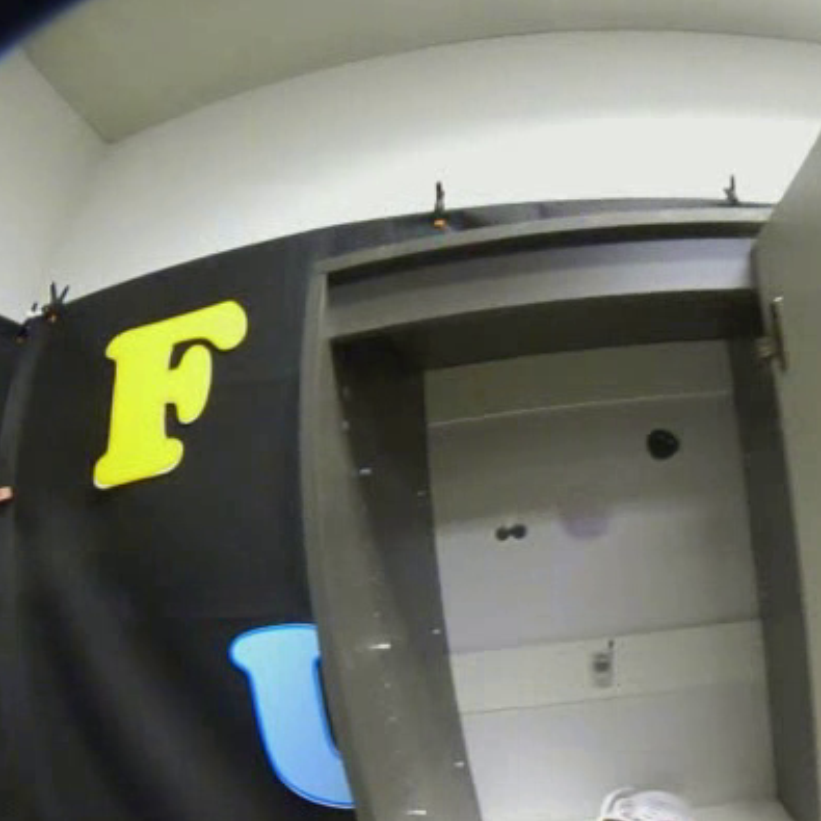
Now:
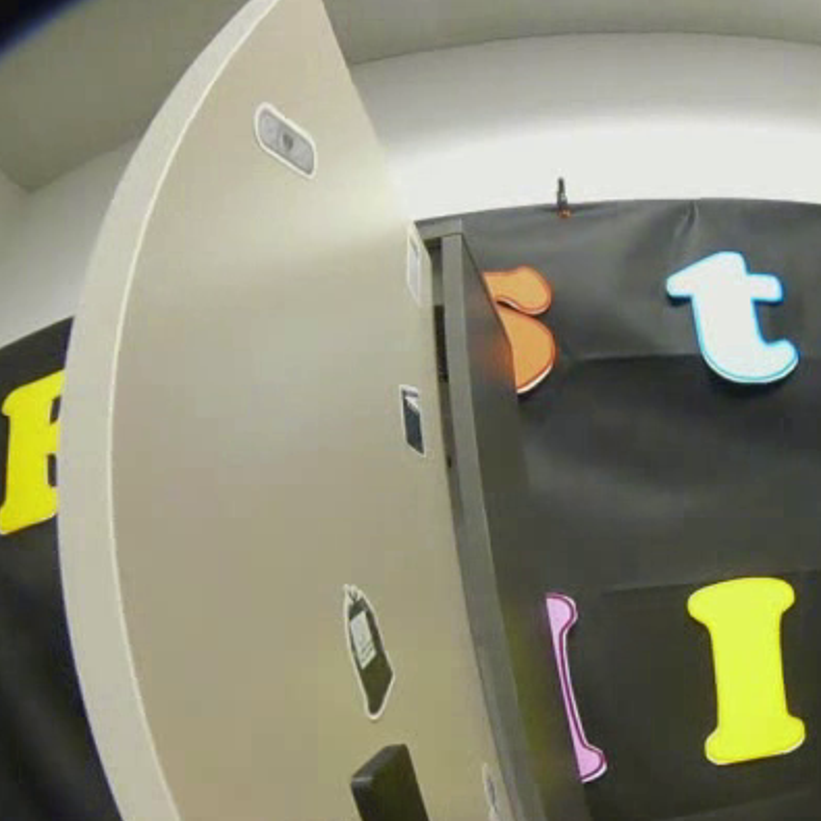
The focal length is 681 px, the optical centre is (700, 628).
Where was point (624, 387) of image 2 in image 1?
hidden
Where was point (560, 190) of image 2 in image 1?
[730, 186]
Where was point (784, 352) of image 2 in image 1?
out of view
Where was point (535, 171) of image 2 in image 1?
[706, 169]
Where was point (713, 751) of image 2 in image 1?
out of view
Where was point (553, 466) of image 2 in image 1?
hidden
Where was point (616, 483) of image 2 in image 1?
hidden
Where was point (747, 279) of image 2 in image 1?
out of view
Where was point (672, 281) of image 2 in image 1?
out of view
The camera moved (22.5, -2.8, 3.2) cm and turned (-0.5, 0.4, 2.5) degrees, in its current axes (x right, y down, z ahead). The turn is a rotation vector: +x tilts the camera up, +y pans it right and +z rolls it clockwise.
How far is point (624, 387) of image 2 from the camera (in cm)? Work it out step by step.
Same point in image 1: hidden, so can't triangulate
Estimated depth ≈ 82.0 cm
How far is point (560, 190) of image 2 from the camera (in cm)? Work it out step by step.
Same point in image 1: (730, 186)
Lens distortion: too large to triangulate
Estimated depth ≈ 81.0 cm
